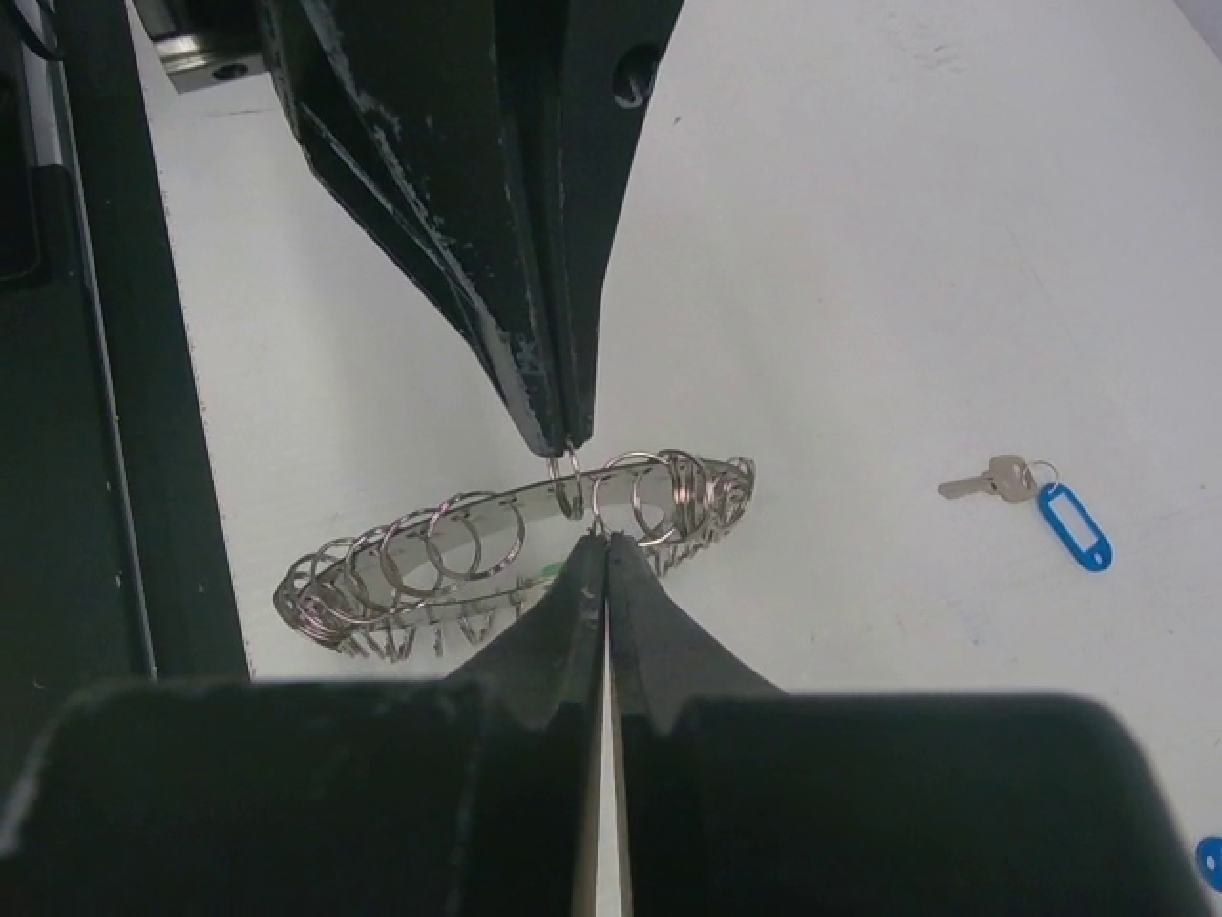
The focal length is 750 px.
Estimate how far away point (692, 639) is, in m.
0.09
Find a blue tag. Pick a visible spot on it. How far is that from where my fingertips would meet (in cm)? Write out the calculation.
Where the fingertips would meet: at (606, 556), depth ≈ 14.9 cm
Blue tag: at (1079, 533), depth ≈ 36.7 cm
Forward = object depth − fingertip depth = 36.7 − 14.9 = 21.8 cm
Right of the fingertips ≈ 23.3 cm
Down from the fingertips ≈ 1.5 cm
Total distance = √(forward² + right² + down²) = √(21.8² + 23.3² + 1.5²) = 31.9 cm
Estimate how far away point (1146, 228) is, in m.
0.46
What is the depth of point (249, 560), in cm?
29.9
